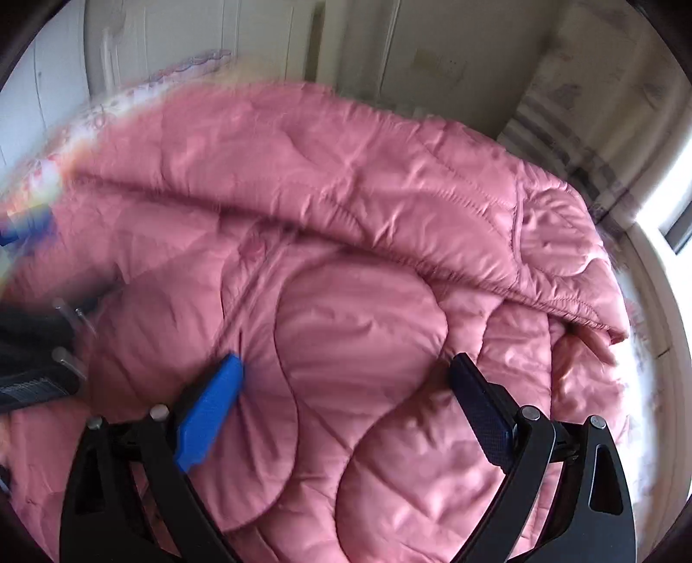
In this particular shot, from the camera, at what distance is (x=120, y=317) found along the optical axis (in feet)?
0.336

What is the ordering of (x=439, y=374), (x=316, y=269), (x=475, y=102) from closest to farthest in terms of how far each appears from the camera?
(x=439, y=374)
(x=316, y=269)
(x=475, y=102)

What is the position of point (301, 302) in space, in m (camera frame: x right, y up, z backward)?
(-0.021, -0.007, -0.119)

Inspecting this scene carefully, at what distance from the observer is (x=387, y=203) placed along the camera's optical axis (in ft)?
0.432

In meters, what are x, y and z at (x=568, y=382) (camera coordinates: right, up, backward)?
(0.125, -0.055, -0.105)

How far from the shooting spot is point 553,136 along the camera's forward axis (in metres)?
0.453

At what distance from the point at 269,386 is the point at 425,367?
0.067 meters

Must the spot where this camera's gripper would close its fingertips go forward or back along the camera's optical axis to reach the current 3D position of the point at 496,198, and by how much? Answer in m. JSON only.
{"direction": "forward", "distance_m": 0.023}

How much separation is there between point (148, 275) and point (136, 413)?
0.248 ft

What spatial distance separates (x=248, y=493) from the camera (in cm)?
7.4

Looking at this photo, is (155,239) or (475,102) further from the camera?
(475,102)

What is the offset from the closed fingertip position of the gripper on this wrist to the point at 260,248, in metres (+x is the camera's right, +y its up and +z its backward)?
(-0.046, 0.055, -0.002)

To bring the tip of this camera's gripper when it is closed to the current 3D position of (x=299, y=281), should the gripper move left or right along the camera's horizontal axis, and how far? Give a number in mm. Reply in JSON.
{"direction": "left", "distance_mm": 24}

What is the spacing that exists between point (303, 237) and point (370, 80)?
3.154ft

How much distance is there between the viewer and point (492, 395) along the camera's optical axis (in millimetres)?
77

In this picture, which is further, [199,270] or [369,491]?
[199,270]

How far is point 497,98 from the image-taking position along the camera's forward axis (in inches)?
26.68

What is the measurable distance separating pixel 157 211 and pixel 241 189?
2.79 inches

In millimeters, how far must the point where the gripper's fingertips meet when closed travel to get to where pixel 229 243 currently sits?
88

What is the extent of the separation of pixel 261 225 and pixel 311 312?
0.195 ft

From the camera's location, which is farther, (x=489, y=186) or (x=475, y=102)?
(x=475, y=102)

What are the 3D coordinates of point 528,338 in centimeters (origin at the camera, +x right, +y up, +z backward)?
(10.2, -3.0, -12.3)

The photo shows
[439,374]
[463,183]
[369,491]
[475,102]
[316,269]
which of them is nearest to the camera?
[369,491]

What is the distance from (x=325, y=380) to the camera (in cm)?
10.4

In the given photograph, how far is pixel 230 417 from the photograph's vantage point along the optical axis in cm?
9.3

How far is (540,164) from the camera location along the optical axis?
517 mm

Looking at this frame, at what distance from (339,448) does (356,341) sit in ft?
0.147
